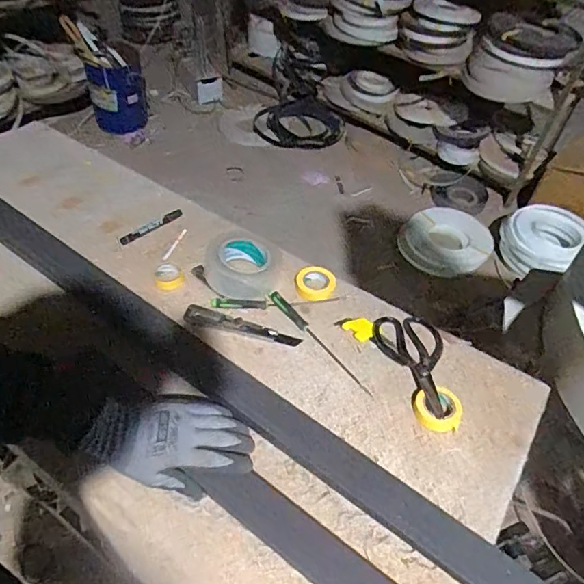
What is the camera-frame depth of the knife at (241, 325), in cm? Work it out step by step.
Opposite edges: (184, 312), (299, 344)
Actual size across the view ≈ 18.7 cm
Apparent size = √((299 − 184)² + (344 − 312)²) = 119 px
Focal length ≈ 500 px
Depth = focal length × actual size ÷ apparent size = 500 × 18.7 ÷ 119 = 78.6 cm
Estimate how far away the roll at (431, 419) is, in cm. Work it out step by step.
Opposite edges: (413, 410), (463, 410)
Actual size across the view ≈ 6.8 cm
Apparent size = 463 − 413 = 50 px
Depth = focal length × actual size ÷ apparent size = 500 × 6.8 ÷ 50 = 68.0 cm
